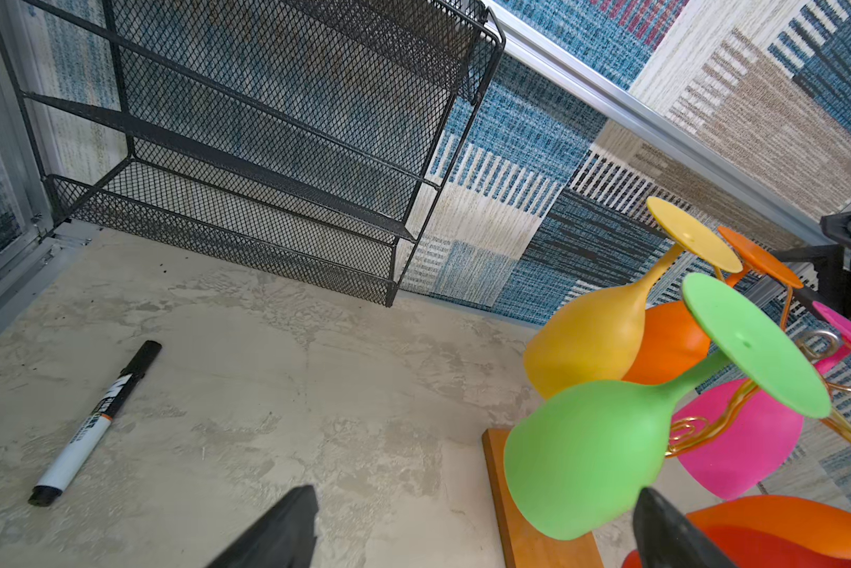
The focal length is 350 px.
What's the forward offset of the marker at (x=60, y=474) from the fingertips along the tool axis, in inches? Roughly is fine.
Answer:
5 in
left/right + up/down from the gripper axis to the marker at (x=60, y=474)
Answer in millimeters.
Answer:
Left: 312 mm / down: 141 mm
